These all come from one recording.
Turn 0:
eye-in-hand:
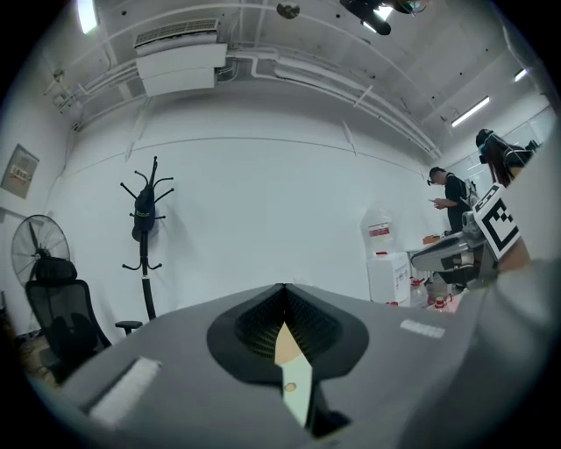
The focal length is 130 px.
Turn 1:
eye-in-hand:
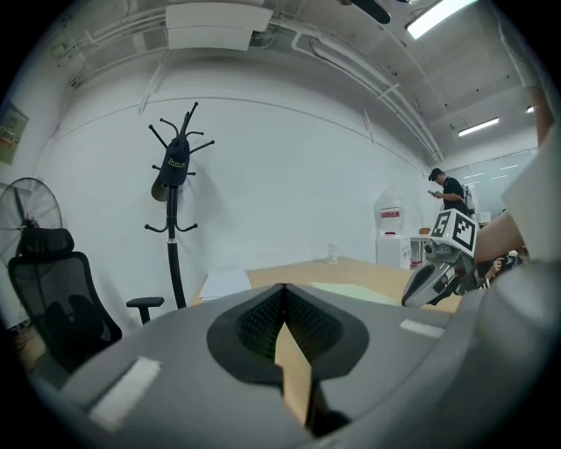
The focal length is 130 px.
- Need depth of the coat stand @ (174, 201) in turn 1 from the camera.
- 53.9 centimeters
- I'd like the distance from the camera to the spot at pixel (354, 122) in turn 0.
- 167.8 centimeters
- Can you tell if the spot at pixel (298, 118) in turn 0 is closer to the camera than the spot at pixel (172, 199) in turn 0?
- No
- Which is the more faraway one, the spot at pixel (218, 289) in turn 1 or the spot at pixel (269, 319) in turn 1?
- The spot at pixel (218, 289) in turn 1
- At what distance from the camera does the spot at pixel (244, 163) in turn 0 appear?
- 102.5 centimeters
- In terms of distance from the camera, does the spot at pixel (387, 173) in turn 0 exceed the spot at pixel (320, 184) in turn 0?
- Yes
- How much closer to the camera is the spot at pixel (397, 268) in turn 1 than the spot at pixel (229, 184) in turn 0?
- 38.5 centimeters
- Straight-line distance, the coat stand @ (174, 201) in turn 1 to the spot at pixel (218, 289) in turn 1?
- 46.4 centimeters
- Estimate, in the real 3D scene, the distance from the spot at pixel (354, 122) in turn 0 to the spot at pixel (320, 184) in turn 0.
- 159.0 centimeters
